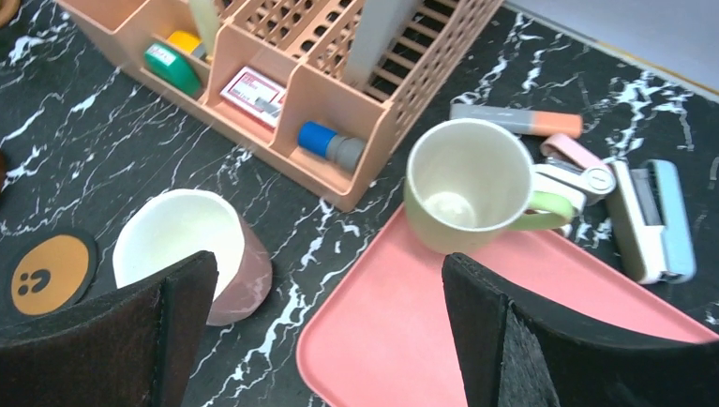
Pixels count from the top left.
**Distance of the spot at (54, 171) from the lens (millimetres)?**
It's 400 millimetres away.

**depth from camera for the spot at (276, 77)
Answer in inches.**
Looks like 14.7 inches.

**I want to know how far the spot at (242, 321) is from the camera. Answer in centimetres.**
The depth is 33.9 centimetres.

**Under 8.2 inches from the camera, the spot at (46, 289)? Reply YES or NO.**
NO

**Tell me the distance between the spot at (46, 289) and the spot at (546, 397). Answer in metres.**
Around 0.424 metres.

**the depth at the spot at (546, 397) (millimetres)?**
74 millimetres, roughly.

